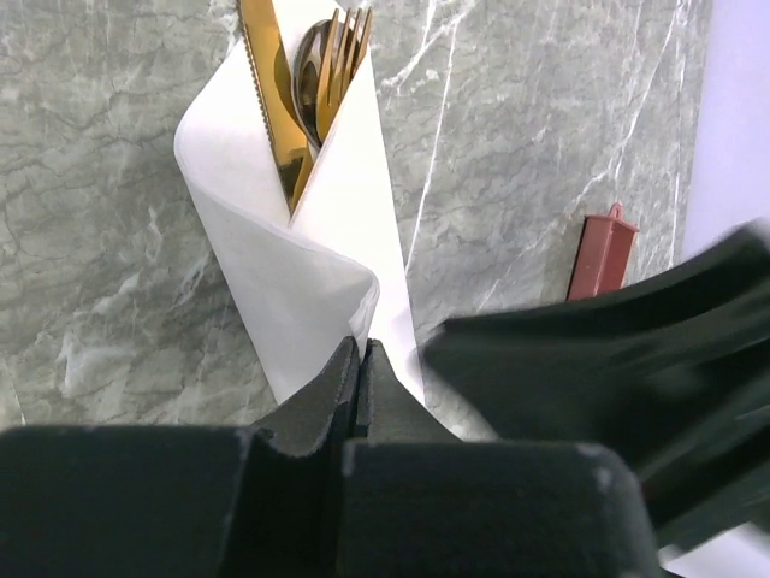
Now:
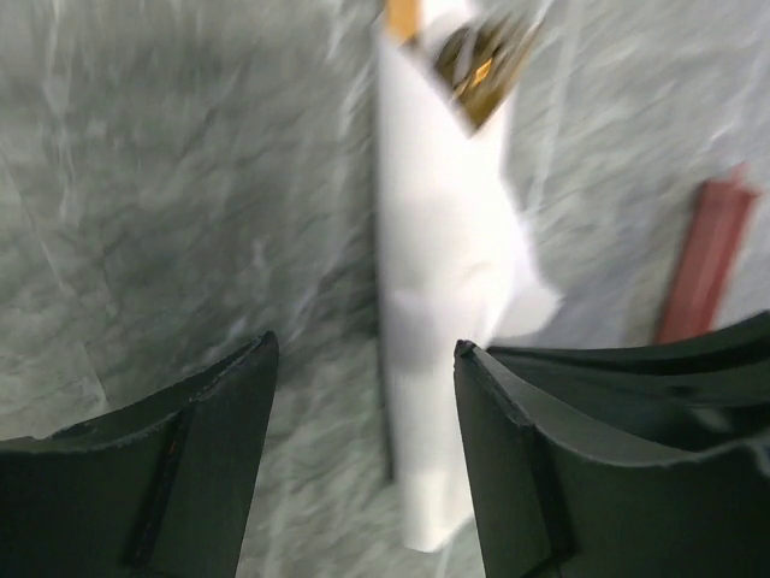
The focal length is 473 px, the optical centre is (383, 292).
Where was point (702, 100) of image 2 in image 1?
[578, 147]
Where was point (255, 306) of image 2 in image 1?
[148, 266]
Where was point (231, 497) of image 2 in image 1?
on the gripper
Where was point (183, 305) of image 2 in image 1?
[78, 255]
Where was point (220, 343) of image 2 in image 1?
[112, 295]
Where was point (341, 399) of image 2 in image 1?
[229, 366]
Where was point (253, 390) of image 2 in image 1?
on the gripper
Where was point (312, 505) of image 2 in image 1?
hidden
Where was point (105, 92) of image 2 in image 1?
[19, 65]
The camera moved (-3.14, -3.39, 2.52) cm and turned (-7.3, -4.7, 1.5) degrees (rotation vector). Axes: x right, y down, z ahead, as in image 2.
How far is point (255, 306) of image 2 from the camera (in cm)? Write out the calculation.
Same point in image 1: (148, 266)
Lens distortion: small
Without the rotation = (148, 266) rotated by (7.3, 4.7, -1.5) degrees = (190, 212)
Parallax in y = 212 - 306 = -94 px
Pixels from centre = 212 - 292 = -80 px
Depth = (focal length · move down - pixels from centre · move ahead) / parallax = (473 · (-3.39) - (-80) · 2.52) / (-94) = (-1603.47 - (-201.6)) / (-94) = -1401.87 / (-94) = 14.9 cm
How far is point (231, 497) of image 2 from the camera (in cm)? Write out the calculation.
Same point in image 1: it moves with the camera, so can't triangulate
Estimated depth ≈ 10.8 cm
